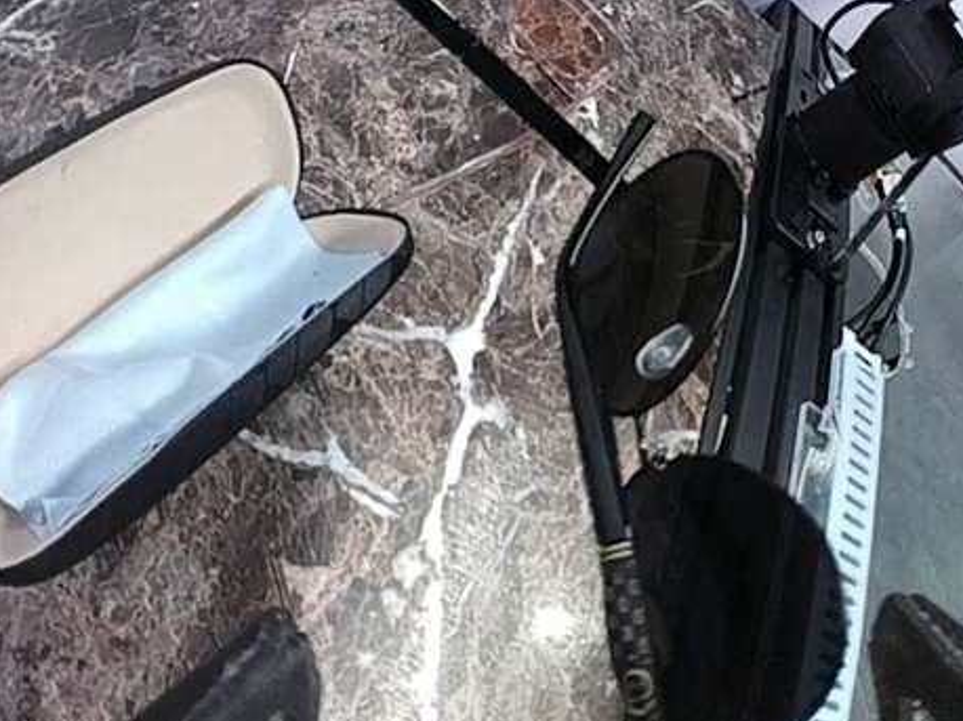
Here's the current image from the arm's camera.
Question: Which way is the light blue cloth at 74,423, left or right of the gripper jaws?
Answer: For alignment with the light blue cloth at 74,423, the direction of travel is left.

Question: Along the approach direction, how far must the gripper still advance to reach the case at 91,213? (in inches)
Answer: For the fingertips to be even with the case at 91,213, the arm must advance 4.1 in.

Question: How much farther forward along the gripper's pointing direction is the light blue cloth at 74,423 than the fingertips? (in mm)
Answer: The approach depth from the fingertips to the light blue cloth at 74,423 is about 58 mm.

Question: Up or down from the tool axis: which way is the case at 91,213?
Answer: In the gripper frame, the vertical direction toward the case at 91,213 is up.

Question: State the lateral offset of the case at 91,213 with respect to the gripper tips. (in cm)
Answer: The left/right displacement of the case at 91,213 relative to the tool tip is 14.5 cm left.

